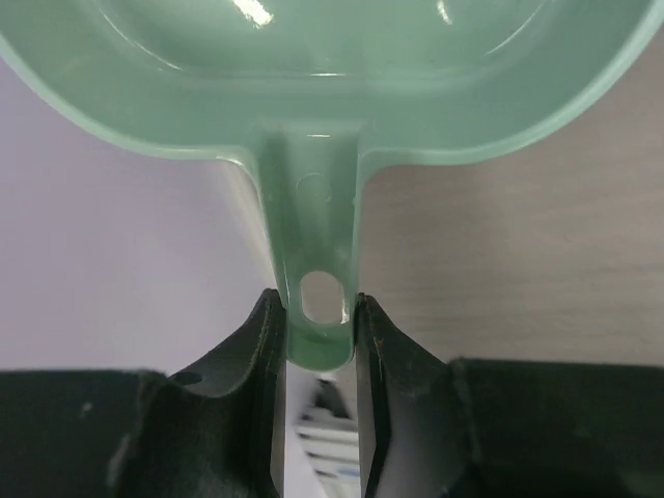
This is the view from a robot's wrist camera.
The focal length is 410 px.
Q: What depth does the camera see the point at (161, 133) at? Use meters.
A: 0.095 meters
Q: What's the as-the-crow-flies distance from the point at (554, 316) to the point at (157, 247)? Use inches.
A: 11.9 inches
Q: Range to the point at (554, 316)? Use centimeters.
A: 29.3 centimeters
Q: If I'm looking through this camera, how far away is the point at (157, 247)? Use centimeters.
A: 31.7 centimeters
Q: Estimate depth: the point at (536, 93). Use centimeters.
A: 9.0 centimeters
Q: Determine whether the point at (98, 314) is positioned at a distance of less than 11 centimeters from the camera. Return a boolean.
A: false
